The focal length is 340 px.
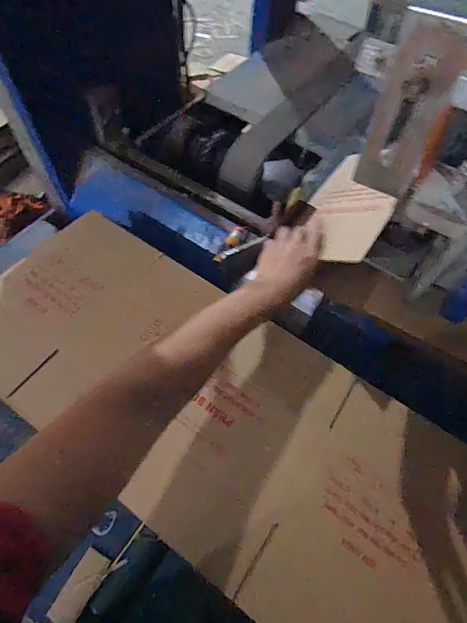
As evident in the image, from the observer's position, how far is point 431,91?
261 millimetres

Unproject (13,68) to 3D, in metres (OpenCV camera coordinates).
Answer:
(-0.304, -0.334, 0.479)

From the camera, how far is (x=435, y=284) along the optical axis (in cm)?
37.9

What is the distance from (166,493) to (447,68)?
43.9 cm

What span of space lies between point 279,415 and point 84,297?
0.31 metres

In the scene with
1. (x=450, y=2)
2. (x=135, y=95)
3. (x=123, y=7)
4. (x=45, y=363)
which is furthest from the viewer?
(x=135, y=95)

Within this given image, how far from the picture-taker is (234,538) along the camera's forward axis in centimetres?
34.0

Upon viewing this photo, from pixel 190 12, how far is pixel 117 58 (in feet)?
0.63

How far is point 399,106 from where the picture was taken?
0.28 meters

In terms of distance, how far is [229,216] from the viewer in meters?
0.58

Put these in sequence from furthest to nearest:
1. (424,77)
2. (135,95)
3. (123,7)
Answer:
(135,95)
(123,7)
(424,77)

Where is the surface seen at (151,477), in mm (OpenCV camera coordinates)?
(-88, 179, 359)

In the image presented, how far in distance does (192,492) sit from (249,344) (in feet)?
0.60

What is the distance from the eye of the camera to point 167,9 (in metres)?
0.62

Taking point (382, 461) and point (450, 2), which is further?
point (450, 2)

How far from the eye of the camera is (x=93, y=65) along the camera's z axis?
568 mm

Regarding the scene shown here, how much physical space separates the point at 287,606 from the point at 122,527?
252 mm

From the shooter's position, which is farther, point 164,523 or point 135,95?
point 135,95

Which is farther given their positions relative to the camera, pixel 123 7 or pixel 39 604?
pixel 123 7

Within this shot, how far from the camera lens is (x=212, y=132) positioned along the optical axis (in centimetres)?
68.4

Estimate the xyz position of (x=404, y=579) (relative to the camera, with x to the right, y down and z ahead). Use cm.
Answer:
(16.6, 26.0, 32.4)

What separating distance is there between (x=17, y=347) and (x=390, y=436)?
1.555 ft

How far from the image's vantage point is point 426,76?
0.839ft
